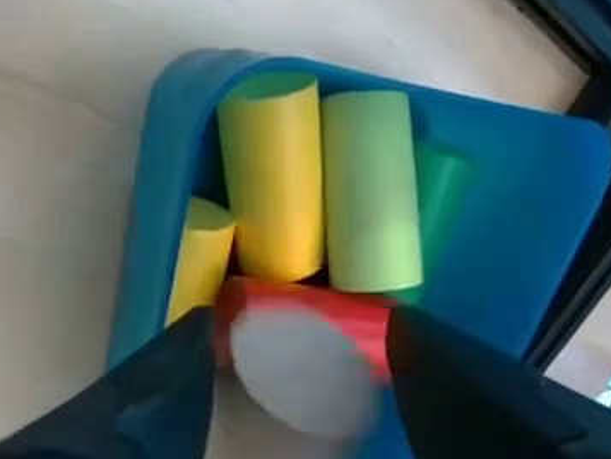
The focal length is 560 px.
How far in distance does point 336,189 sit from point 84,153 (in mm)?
77

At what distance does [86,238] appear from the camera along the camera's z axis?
0.173m

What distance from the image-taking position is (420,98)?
0.178m

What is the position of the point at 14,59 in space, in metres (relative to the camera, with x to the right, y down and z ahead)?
(-0.079, -0.046, 0.143)

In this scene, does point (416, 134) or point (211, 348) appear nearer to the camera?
point (211, 348)

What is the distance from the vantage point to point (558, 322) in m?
0.283

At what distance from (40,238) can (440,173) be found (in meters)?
0.134

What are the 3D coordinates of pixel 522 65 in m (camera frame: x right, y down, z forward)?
(0.083, -0.063, 0.226)

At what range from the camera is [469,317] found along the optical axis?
7.86 inches

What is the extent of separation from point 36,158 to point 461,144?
136 mm

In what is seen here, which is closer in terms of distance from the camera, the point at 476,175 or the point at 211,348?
the point at 211,348

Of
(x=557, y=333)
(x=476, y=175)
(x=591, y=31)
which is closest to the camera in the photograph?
(x=476, y=175)

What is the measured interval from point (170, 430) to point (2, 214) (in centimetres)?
12.0

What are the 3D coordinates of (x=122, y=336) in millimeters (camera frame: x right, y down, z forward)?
(-61, 35, 177)

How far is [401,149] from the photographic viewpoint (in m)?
0.173

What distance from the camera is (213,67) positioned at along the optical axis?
14.0 centimetres

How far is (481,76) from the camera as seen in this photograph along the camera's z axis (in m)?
0.219

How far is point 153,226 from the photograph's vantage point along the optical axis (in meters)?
0.142

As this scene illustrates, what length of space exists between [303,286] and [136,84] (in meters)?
0.080

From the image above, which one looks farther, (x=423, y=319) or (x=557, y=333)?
(x=557, y=333)

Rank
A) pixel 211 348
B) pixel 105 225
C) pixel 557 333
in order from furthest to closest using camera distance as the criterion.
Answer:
pixel 557 333 > pixel 105 225 > pixel 211 348

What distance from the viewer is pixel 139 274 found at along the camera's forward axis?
0.155 meters

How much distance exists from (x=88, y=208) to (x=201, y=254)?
0.042 metres
